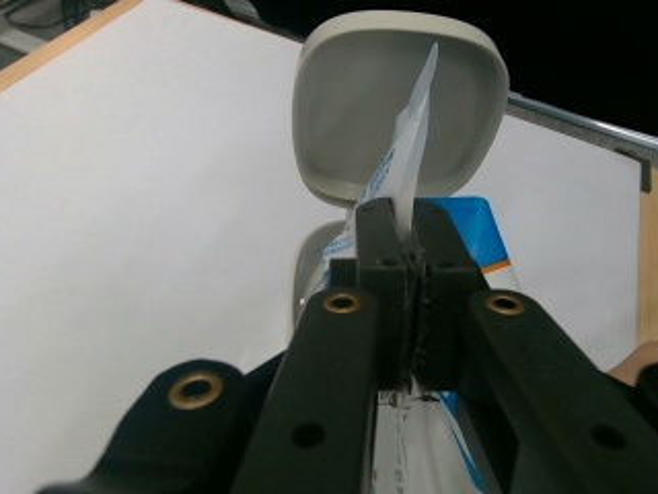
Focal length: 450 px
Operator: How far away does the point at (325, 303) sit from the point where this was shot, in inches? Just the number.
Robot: 3.1
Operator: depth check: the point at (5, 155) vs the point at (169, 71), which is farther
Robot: point at (169, 71)
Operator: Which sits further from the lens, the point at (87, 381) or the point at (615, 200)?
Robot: point at (615, 200)
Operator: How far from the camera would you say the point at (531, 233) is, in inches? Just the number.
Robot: 12.7
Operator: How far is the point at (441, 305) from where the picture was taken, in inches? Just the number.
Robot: 3.4
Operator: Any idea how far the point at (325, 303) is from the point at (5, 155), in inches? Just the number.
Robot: 13.8
